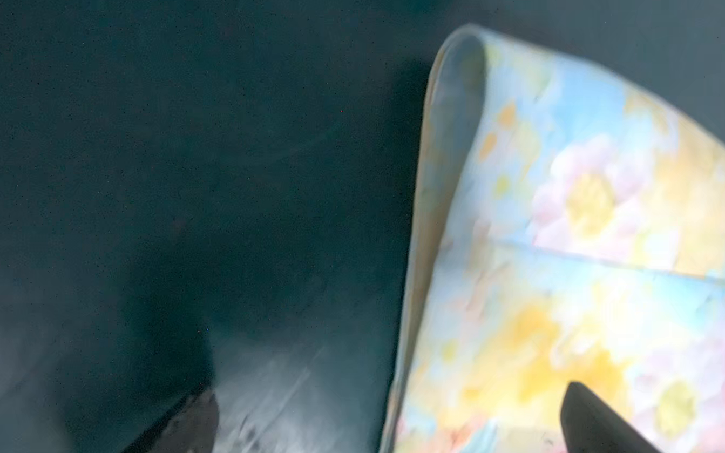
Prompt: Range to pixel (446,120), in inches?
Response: ~4.5 inches

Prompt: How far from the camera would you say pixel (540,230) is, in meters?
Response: ~0.116 meters

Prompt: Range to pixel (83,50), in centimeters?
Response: ~9.0 centimeters

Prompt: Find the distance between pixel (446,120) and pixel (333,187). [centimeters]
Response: ~4.1 centimeters

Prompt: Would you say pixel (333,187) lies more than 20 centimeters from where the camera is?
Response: nope

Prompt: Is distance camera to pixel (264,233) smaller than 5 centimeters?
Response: nope

